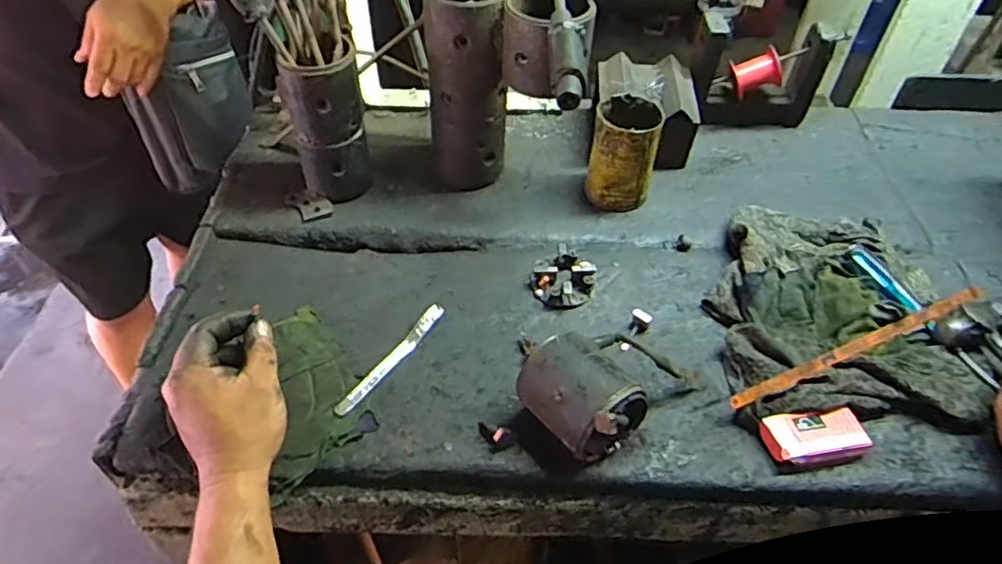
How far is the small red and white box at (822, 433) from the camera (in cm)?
54.1
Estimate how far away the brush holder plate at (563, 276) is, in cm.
67.2
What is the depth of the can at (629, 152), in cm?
73.0
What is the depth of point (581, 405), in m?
0.50
